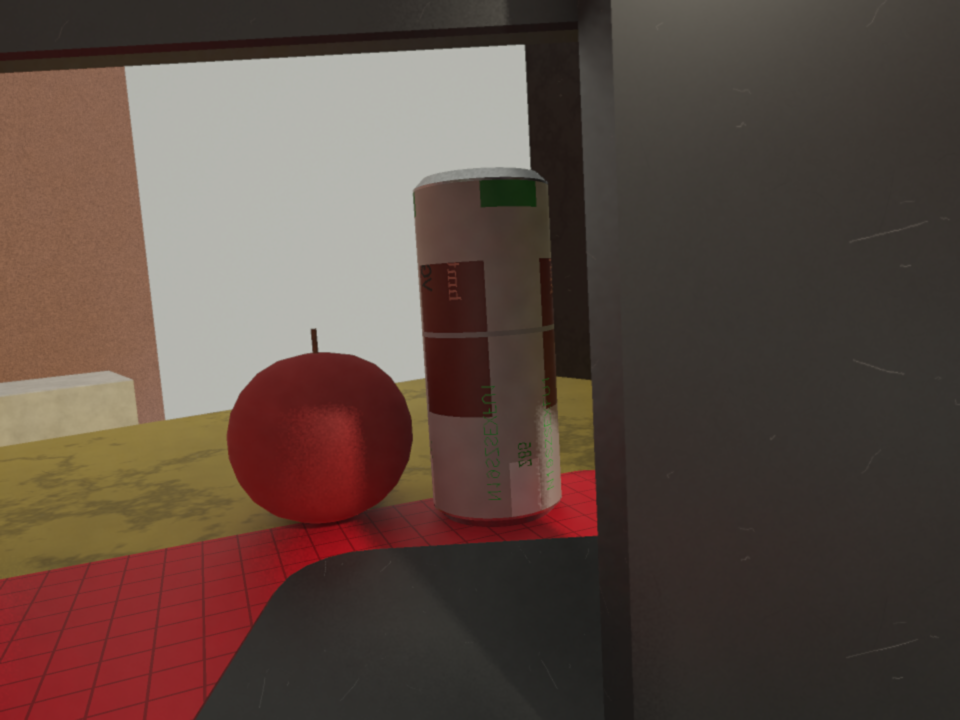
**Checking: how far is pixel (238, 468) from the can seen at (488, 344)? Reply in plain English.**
Pixel (238, 468) and the can seen at (488, 344) sit about 10.5cm from each other.

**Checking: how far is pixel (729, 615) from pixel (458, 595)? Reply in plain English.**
Pixel (729, 615) and pixel (458, 595) sit about 9.5cm from each other.

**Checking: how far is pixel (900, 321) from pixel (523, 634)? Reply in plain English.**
Pixel (900, 321) and pixel (523, 634) sit about 10.7cm from each other.

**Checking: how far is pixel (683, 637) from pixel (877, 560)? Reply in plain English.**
Pixel (683, 637) and pixel (877, 560) sit about 3.0cm from each other.

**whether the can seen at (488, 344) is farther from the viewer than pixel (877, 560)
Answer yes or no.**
yes

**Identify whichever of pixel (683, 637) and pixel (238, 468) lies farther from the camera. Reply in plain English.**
In this photo, of pixel (683, 637) and pixel (238, 468), the more distant one is pixel (238, 468).

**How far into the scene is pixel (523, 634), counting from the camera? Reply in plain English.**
Along the camera's viewing axis, pixel (523, 634) is 15.6cm out.

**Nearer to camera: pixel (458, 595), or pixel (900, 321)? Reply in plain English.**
In the comparison between pixel (458, 595) and pixel (900, 321), the closer to the camera is pixel (900, 321).

